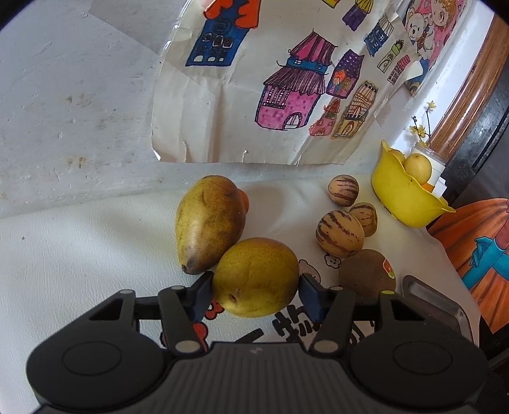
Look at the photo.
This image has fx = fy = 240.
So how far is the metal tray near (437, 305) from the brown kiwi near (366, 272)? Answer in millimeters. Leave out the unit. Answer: 221
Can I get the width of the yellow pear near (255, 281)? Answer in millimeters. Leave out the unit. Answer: 48
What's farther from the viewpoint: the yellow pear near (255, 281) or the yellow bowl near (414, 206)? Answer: yellow bowl
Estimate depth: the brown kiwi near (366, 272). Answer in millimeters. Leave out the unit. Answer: 192
